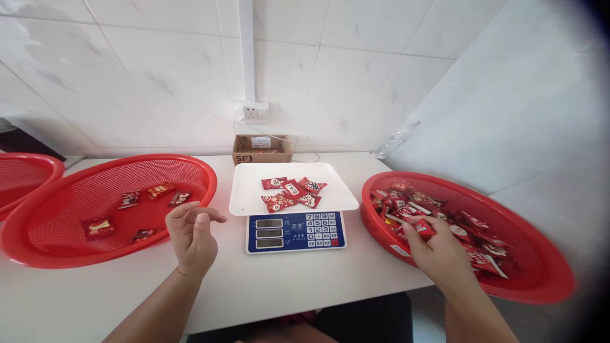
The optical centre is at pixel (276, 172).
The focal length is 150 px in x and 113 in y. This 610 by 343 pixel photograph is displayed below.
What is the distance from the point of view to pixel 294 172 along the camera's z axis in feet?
1.423

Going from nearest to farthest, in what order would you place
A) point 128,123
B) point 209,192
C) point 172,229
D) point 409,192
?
1. point 172,229
2. point 209,192
3. point 409,192
4. point 128,123

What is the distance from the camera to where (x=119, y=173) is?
0.454m

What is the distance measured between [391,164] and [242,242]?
0.743 m

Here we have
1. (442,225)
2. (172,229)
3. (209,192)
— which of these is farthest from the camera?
(209,192)

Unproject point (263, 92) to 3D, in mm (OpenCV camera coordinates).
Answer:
(-40, -331, 471)

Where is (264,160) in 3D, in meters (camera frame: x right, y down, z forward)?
(-0.039, -0.054, 0.514)

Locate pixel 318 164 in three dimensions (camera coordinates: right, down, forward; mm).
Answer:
(131, -31, 473)

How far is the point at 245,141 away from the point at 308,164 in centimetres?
29.3

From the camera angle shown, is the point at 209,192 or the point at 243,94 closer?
the point at 209,192

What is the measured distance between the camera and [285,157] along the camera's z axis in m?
0.510

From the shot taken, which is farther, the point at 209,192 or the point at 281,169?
the point at 281,169

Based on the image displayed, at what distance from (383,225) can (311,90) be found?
0.538 meters

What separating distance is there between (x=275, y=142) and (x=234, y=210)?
416mm

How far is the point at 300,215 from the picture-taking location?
1.154 feet

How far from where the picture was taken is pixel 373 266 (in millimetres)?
338

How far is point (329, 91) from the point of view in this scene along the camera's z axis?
1.647 feet

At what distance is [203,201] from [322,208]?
0.260 meters

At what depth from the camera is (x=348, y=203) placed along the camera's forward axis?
351 mm

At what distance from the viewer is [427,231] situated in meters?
0.240

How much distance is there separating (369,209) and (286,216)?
0.185 meters

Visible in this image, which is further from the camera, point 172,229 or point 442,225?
point 442,225

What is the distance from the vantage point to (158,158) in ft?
1.261
